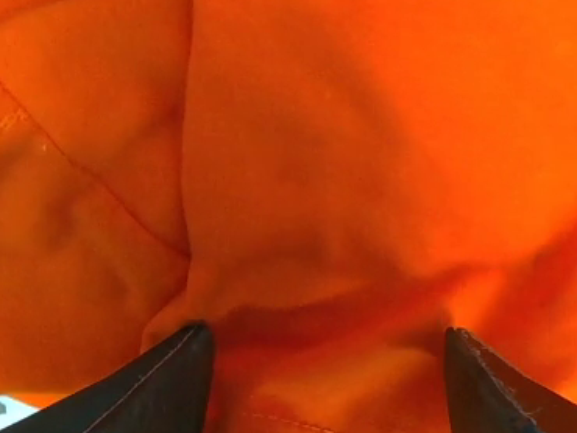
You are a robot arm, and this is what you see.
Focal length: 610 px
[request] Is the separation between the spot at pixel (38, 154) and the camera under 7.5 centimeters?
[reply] no
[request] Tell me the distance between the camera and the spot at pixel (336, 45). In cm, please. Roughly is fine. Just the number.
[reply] 12
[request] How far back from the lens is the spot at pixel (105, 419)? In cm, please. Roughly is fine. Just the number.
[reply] 9
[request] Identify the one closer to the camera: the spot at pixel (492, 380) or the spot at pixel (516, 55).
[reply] spot at pixel (492, 380)
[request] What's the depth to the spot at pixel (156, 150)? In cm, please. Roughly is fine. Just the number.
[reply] 13
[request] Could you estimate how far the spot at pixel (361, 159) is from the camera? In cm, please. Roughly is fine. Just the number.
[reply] 13
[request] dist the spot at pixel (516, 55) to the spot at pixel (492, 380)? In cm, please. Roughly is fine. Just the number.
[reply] 7
